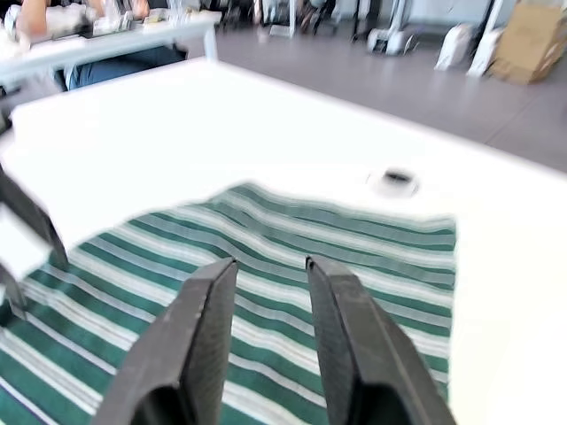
From the viewpoint of this photo, the cloth at pixel (293,229) is 25.8 cm away.
Between pixel (112,150) and pixel (13,335), the one lying at greater depth is pixel (112,150).
The estimated depth of pixel (469,205) from the camera is 26.6 cm.
Pixel (103,368) has a depth from the camera of 17.4 cm.
From the lens, pixel (143,118) is about 46.2 cm away.
Looking through the camera, pixel (269,354) is about 17.3 cm away.
